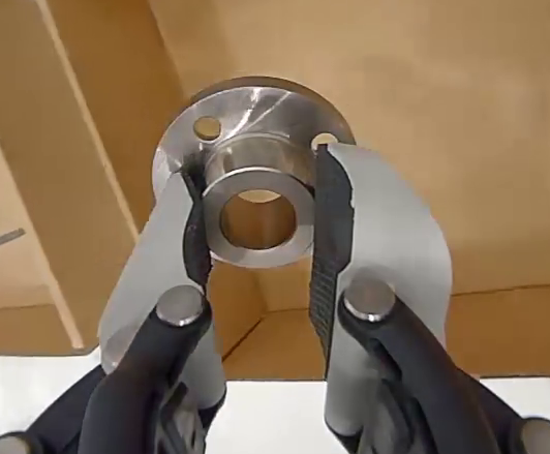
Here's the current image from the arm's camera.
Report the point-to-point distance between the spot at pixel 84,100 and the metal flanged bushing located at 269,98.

0.140 m

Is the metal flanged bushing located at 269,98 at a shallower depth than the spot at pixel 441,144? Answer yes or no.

yes

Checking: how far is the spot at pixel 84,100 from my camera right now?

0.226 m

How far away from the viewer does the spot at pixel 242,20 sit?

0.245 m

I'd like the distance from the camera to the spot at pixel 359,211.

0.099 m

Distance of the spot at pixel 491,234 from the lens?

0.223 m

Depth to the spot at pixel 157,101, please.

0.260 m

